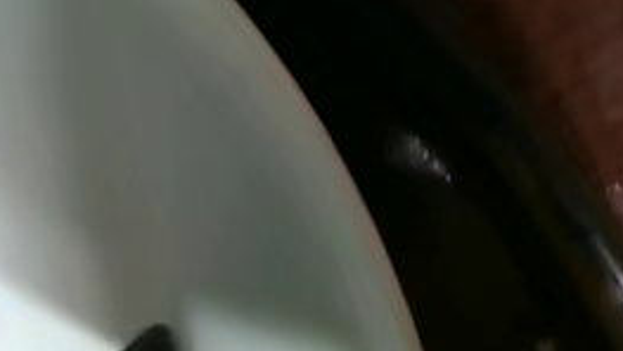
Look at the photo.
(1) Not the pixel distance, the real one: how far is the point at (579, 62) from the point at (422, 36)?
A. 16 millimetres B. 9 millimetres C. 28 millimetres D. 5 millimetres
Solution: C
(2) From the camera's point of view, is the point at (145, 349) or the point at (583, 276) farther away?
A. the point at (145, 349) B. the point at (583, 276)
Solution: B
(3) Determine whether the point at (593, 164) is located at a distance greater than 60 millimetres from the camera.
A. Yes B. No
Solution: A
